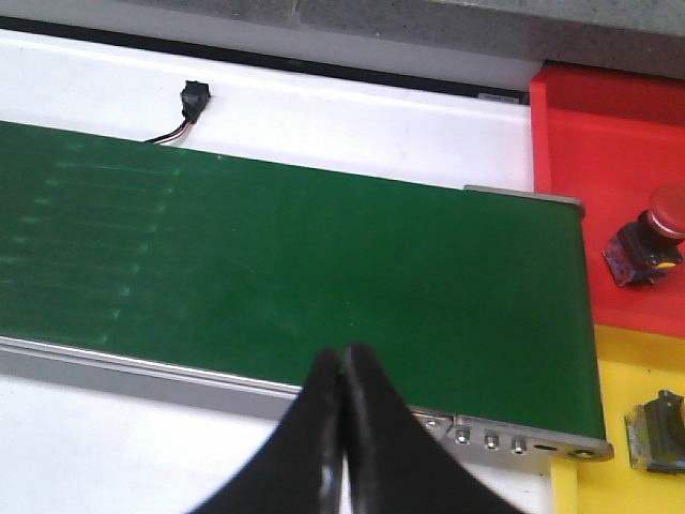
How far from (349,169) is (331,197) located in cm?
11.3

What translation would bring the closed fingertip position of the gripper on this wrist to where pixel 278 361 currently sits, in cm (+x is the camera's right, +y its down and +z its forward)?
(-3.5, 3.0, 16.2)

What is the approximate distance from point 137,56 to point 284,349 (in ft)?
1.219

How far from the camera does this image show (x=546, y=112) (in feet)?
1.460

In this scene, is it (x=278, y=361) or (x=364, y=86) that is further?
(x=364, y=86)

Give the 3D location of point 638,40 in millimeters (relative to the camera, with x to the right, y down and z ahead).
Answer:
(234, -160, 416)

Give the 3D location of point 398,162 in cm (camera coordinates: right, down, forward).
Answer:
(5.1, -7.1, 45.2)

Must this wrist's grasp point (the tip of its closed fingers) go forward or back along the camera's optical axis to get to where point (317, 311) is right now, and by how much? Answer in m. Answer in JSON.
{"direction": "forward", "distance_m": 0.179}

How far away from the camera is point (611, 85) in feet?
1.508

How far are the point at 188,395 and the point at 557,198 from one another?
0.260 metres

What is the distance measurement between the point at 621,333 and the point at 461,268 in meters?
0.118

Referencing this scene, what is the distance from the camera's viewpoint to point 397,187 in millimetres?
345

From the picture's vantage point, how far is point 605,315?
0.343m

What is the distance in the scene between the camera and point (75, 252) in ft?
1.017

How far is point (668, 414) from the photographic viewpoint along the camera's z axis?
0.298 metres

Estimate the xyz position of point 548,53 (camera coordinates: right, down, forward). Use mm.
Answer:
(173, -158, 440)

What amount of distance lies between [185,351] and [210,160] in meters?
0.134

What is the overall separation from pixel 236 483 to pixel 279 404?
0.768ft

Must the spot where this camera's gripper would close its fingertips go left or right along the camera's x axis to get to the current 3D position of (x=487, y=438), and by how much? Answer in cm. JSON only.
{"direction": "right", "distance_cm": 7.3}

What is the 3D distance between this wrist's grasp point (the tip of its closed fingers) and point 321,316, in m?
0.178

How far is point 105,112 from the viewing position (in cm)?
47.1

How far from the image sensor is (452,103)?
49.4cm

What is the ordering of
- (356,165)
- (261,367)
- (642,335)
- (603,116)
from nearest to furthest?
1. (261,367)
2. (642,335)
3. (356,165)
4. (603,116)

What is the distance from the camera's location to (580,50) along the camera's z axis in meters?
0.433

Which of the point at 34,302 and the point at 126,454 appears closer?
the point at 34,302

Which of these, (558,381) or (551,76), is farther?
(551,76)

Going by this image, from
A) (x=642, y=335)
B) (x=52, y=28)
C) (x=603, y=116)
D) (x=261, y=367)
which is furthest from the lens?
(x=52, y=28)
